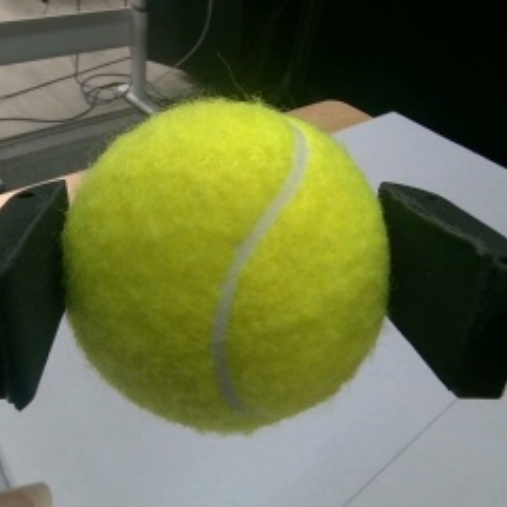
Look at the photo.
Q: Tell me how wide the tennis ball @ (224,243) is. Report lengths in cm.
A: Best guess: 6.5 cm.
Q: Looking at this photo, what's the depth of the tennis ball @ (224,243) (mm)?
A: It's roughly 78 mm from the lens.
